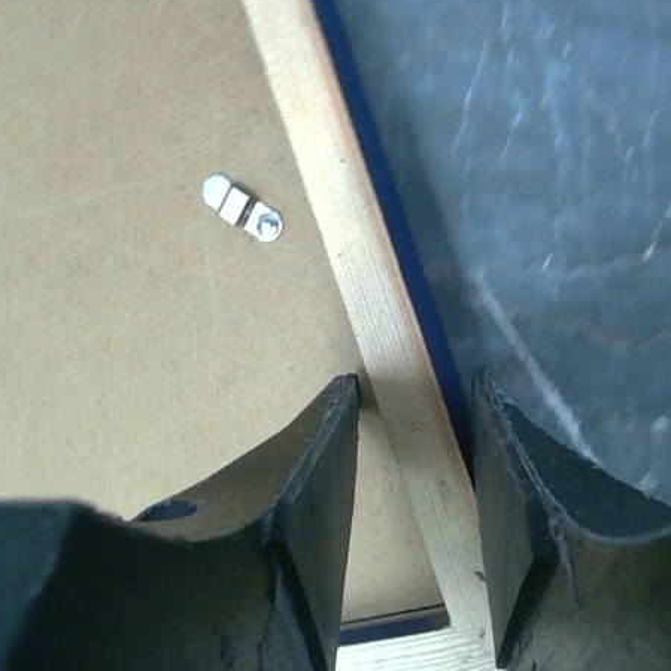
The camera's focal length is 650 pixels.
How far forward must the end effector still travel before its fingertips draw even with the small metal clip (m)?
0.043 meters or so.

The small metal clip: left or right of the hand?
Pretty sure it's left.

